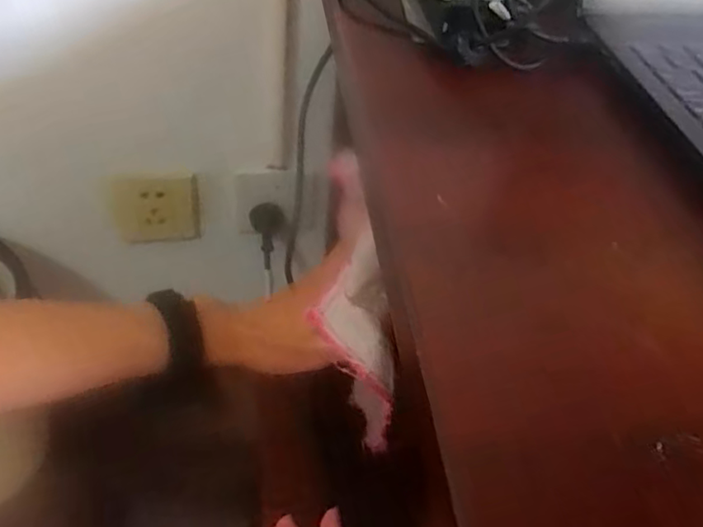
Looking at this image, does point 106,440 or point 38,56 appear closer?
point 38,56

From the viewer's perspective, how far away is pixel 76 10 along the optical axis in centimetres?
54.3

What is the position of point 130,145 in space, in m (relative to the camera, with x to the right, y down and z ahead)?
(-0.225, -0.120, 0.629)

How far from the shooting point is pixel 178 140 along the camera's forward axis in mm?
633

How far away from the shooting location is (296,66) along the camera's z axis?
1.928 feet

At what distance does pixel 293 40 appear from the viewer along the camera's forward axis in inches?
22.48

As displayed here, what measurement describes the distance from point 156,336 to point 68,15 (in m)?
0.33

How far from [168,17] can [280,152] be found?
168mm

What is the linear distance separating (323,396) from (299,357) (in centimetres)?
40.7

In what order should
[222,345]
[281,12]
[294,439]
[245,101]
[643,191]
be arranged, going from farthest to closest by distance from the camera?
[294,439] > [245,101] > [281,12] > [222,345] > [643,191]

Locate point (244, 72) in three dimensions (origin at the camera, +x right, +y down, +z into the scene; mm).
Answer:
(-103, -183, 593)

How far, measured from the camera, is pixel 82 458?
794mm

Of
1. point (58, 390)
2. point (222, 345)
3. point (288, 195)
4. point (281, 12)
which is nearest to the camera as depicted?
point (58, 390)

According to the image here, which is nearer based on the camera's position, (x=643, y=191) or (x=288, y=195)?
(x=643, y=191)

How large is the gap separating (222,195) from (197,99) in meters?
0.11

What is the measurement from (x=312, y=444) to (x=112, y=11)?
54.2 centimetres

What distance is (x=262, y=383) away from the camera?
841 mm

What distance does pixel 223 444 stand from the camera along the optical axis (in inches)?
31.92

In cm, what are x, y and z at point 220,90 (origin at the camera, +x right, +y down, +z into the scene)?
(-12.8, -16.9, 60.3)

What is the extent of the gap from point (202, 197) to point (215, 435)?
1.077 feet

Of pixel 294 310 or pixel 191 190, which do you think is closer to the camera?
pixel 294 310

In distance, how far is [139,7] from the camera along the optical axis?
1.770 ft

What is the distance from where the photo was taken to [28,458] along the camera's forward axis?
77.9 centimetres
